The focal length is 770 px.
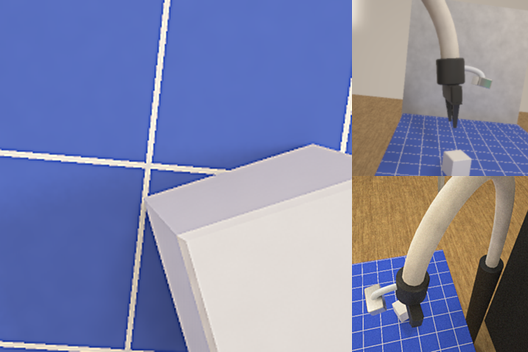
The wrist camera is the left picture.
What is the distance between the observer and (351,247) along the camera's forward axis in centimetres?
17.1

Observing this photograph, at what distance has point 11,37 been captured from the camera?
19.7cm

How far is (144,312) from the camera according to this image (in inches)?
8.49

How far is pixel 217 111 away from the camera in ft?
0.693

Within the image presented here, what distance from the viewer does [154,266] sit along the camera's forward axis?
0.702ft

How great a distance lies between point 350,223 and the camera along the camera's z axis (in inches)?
6.71

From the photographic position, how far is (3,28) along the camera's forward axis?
0.645 ft
